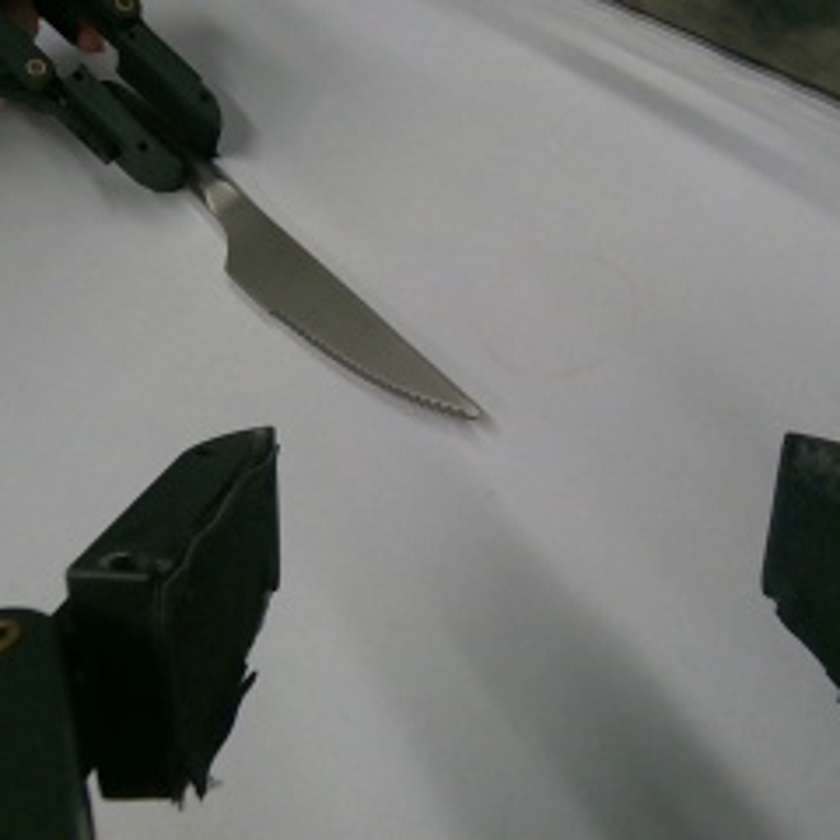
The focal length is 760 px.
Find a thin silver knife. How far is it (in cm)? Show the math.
Position in the image: (274, 271)
Opposite edges: (299, 331), (341, 284)
Size in the image = sqrt((341 - 299)**2 + (331 - 284)**2) = 63 px
Physical size ~ 1.8 cm
Distance = focal length * physical size / size in the image = 760 * 1.8 / 63 = 21.7 cm
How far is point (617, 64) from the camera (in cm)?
23.2
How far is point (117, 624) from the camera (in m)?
0.062
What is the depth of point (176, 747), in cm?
6.4
